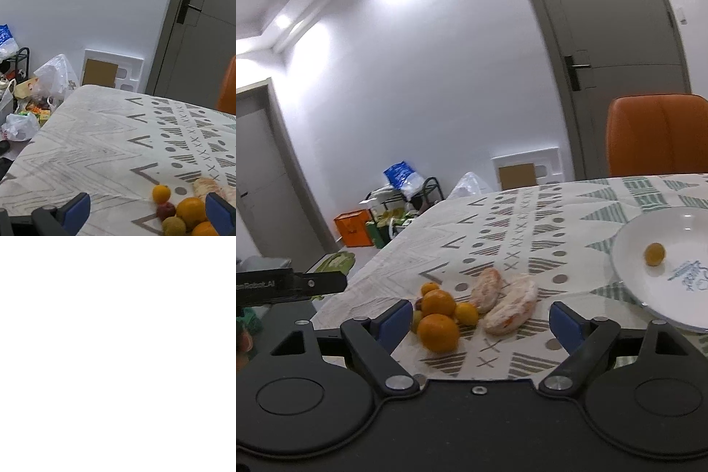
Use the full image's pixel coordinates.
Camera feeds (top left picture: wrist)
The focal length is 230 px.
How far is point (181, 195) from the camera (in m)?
0.316
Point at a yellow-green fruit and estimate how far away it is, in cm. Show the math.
Location: (173, 228)
Opposite edges: (162, 231), (186, 226)
Size in pixels = √((186 − 162)² + (231 − 226)²) = 25 px
Real size ≈ 2.7 cm
Depth = focal length × real size ÷ size in pixels = 230 × 2.7 ÷ 25 = 24.8 cm
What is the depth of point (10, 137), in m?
1.257
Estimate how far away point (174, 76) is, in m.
1.743
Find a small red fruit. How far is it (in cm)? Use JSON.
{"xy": [166, 210], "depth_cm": 26.4}
